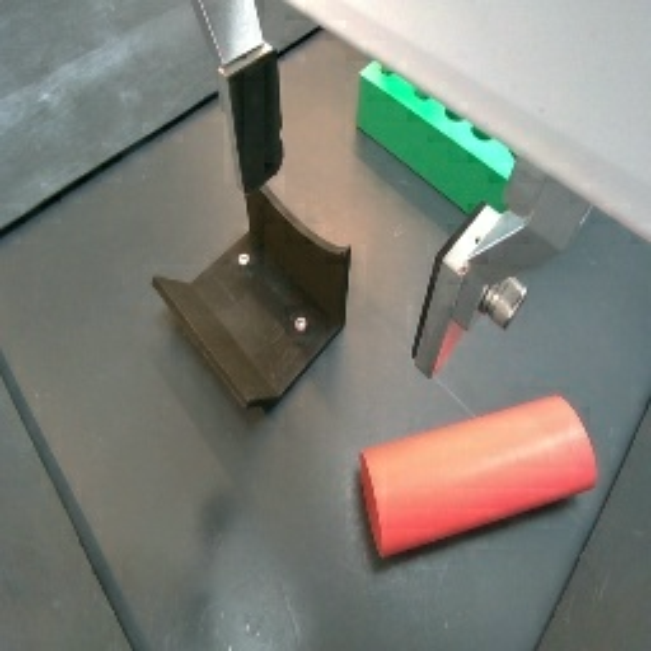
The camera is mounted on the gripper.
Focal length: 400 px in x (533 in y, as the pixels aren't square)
how far is the fixture at (258, 311) from point (522, 336) in real life
Give it in inches. -> 9 inches
What's the depth of the fixture at (258, 311) in this frame? Give it in inches. -> 14 inches
Range to point (39, 512)? Give it in inches. -> 10 inches
how far apart point (176, 362) and point (82, 527)
Give it in inches. -> 4 inches
